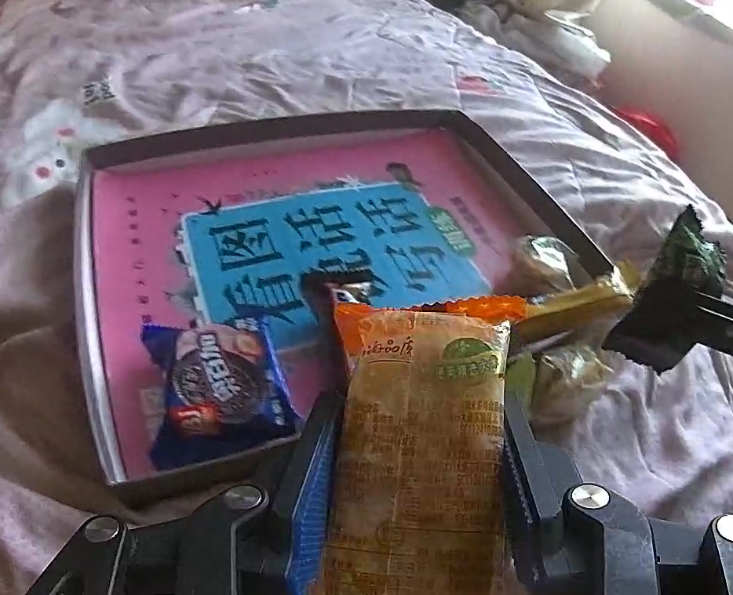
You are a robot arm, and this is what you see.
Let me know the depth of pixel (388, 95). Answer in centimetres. ~47.0 centimetres
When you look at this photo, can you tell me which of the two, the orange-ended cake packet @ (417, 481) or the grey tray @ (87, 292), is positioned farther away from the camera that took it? The grey tray
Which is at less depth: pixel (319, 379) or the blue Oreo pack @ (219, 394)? The blue Oreo pack @ (219, 394)
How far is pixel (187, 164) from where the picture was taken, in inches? ~12.5 inches
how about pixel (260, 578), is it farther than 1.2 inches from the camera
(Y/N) Y
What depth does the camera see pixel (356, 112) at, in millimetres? ~354 millimetres
